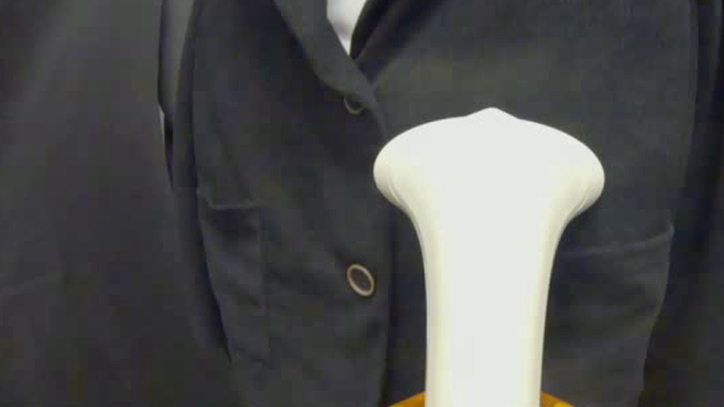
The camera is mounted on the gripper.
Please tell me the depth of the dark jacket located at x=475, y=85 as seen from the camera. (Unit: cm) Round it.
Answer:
21
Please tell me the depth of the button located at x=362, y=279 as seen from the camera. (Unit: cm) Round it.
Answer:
28
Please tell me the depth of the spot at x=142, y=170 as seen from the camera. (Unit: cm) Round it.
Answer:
86
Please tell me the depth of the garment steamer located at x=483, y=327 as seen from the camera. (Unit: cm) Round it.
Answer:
12
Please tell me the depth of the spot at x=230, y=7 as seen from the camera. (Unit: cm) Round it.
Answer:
29
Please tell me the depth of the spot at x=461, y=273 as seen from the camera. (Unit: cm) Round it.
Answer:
13
